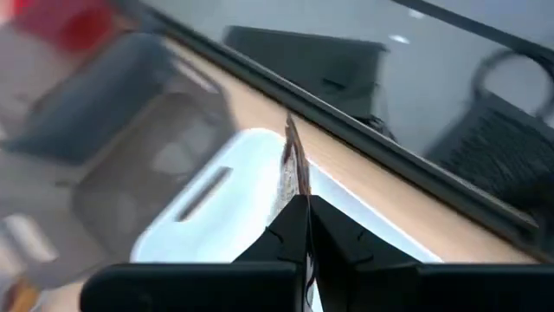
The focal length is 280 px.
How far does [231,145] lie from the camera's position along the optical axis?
0.21 meters

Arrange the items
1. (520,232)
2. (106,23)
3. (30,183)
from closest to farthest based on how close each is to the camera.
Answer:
1. (520,232)
2. (30,183)
3. (106,23)

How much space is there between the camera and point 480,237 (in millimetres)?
232

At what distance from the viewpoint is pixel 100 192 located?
30.0 centimetres

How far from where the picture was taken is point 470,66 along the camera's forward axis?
48.32 inches

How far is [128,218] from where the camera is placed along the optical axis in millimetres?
285

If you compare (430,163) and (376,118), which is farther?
(376,118)

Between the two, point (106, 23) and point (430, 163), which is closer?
point (430, 163)

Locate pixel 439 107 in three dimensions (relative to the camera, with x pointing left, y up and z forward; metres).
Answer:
(-0.685, 0.216, 1.182)

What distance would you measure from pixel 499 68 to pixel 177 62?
141.2 cm

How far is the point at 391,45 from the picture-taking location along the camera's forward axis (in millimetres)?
1319

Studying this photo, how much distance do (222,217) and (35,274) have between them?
13.5cm

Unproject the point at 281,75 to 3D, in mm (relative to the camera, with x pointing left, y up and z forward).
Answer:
(-9, 220, 751)

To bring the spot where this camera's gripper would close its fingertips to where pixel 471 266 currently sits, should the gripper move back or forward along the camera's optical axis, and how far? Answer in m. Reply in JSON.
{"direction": "back", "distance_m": 0.075}

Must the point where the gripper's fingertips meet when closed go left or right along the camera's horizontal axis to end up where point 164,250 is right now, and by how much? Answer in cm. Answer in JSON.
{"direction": "left", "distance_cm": 9.1}

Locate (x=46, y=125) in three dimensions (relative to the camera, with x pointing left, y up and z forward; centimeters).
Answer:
(21.2, 3.0, 25.2)

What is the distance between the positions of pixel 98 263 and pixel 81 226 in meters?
0.05

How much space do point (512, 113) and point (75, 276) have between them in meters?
0.72

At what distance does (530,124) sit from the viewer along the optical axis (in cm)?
53.4

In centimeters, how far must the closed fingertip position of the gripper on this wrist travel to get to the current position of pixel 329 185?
8.6

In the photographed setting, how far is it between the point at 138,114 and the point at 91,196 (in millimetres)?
102

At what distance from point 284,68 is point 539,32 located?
1.29 m

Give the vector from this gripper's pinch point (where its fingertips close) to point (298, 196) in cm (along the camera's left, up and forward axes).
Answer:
(0.3, 0.4, -0.6)

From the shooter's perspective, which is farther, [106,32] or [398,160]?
[106,32]

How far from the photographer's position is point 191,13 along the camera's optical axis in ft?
5.12

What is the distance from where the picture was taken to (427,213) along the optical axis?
24.4 centimetres

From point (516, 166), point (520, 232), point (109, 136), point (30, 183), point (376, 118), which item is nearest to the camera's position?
point (520, 232)
